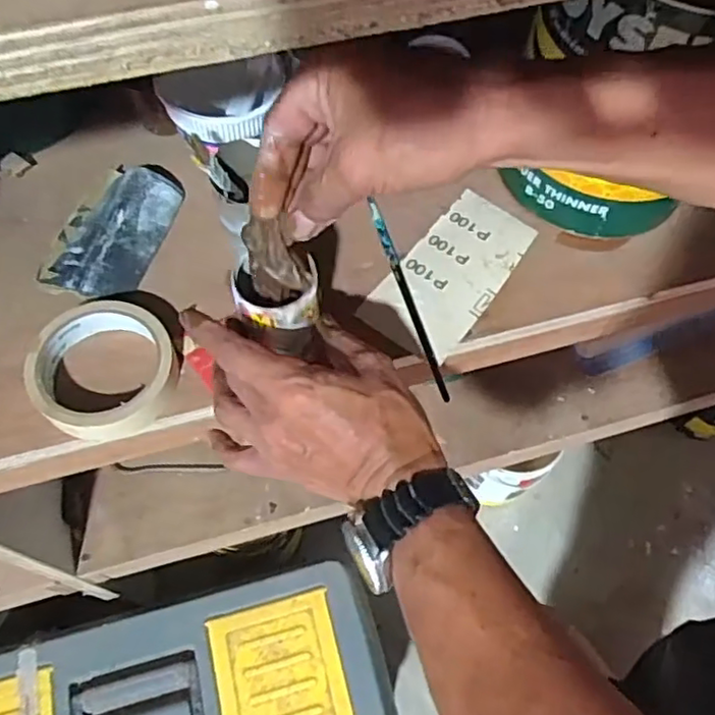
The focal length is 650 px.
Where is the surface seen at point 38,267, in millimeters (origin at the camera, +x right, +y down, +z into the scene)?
(-237, -67, 484)

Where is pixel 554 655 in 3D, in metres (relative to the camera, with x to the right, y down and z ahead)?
(0.082, 0.124, 0.271)

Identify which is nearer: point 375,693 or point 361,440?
point 361,440

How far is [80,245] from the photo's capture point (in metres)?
0.49

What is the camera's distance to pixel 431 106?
278 millimetres

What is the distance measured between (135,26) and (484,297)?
371 millimetres

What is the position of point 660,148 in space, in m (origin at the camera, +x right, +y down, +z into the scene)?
(0.127, -0.088, 0.273)

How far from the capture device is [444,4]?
0.591 ft

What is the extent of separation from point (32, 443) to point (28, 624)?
23.47 inches

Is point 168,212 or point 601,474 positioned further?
point 601,474

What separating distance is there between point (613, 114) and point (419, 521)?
0.667 feet

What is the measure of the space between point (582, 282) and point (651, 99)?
26.1cm

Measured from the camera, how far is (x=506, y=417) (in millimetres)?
845

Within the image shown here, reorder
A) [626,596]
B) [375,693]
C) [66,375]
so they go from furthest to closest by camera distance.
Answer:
[626,596] → [375,693] → [66,375]

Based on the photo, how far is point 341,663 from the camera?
80.7 centimetres

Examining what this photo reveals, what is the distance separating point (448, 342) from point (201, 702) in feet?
1.91

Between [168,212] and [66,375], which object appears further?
[168,212]

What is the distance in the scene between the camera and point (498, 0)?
0.603ft

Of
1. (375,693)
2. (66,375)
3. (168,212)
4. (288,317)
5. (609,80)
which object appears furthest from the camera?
(375,693)

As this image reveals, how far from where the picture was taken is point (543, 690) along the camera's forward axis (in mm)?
259

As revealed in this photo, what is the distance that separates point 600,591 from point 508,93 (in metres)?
1.06

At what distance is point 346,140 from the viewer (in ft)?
0.96

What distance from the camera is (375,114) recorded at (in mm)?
280
